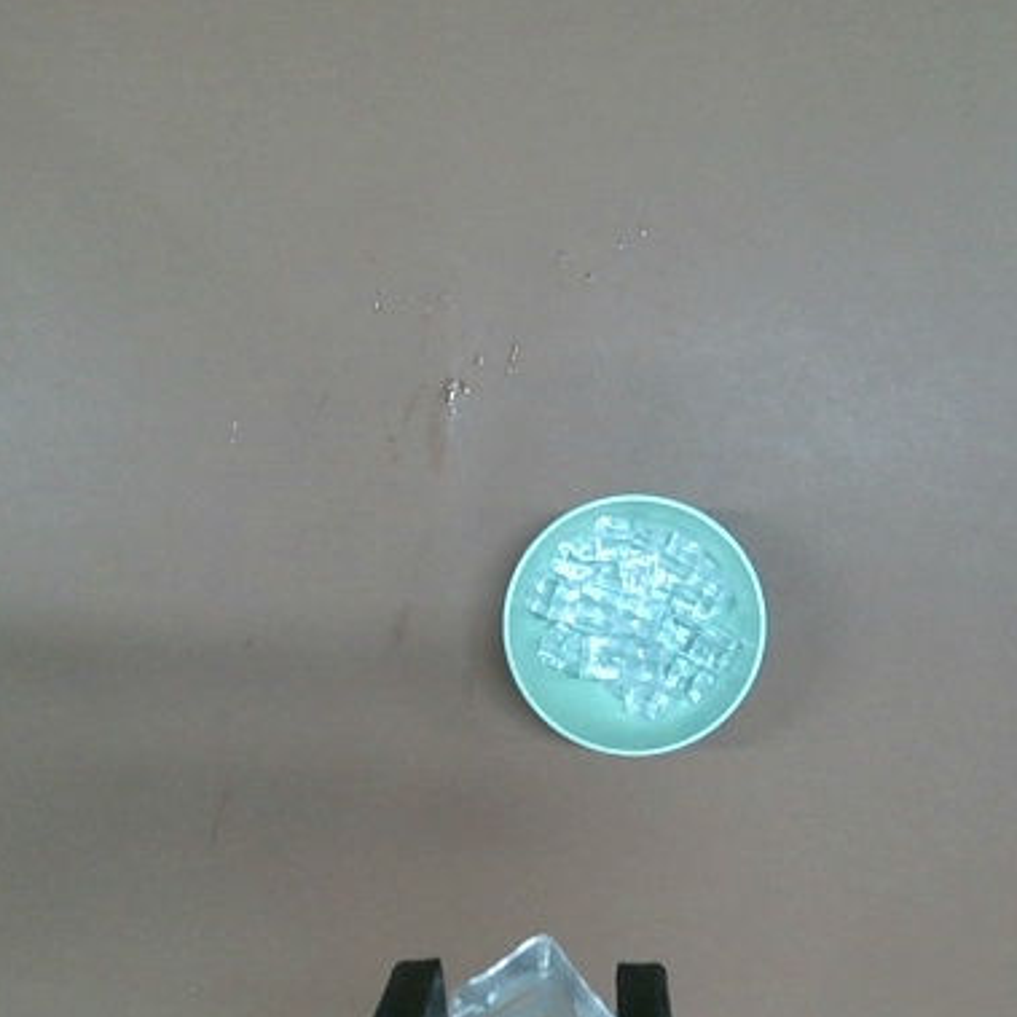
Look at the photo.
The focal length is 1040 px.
To pick up the pale green bowl, how wide is it across? No need to be exact. Reply in plain English.
Roughly 136 mm.
